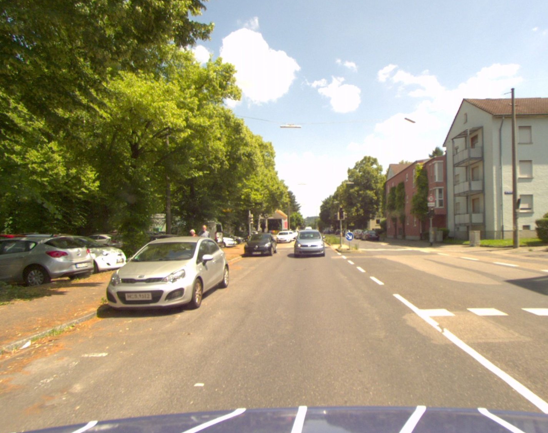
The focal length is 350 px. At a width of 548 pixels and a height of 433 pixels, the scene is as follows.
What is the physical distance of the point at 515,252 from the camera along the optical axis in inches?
775

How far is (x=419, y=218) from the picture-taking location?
3895 cm

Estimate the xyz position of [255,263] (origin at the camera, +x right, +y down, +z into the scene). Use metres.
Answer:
(-0.86, 2.43, 18.19)

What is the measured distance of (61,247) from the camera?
10859mm

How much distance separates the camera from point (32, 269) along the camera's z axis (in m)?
10.4

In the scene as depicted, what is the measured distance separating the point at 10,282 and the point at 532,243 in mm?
26034

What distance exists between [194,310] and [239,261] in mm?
12517

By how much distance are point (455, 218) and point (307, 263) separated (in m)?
20.5

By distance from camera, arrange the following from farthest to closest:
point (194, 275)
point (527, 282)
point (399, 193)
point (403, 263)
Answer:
1. point (399, 193)
2. point (403, 263)
3. point (527, 282)
4. point (194, 275)

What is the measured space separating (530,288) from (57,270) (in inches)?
501

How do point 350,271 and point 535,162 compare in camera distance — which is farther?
point 535,162

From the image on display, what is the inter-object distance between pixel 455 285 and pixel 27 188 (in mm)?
10971

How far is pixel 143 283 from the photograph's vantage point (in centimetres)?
669

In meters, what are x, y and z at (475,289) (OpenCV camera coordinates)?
(5.28, 1.90, 8.57)

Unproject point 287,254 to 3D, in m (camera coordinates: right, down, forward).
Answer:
(1.04, 2.59, 23.40)

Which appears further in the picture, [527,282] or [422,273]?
[422,273]

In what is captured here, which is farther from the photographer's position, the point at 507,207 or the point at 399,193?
the point at 399,193

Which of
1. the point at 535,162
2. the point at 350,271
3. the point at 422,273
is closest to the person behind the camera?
the point at 422,273

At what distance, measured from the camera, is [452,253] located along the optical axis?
1991 centimetres

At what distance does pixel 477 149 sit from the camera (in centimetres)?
2812

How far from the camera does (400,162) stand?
6302 centimetres

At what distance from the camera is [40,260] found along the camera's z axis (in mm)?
10166

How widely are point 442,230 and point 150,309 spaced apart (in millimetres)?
30892
